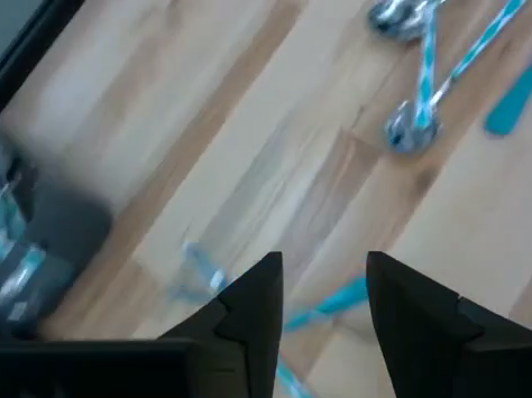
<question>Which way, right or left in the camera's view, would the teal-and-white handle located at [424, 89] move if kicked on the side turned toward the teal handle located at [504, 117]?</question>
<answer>left</answer>
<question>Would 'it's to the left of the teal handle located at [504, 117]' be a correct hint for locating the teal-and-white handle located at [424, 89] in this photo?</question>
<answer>yes</answer>
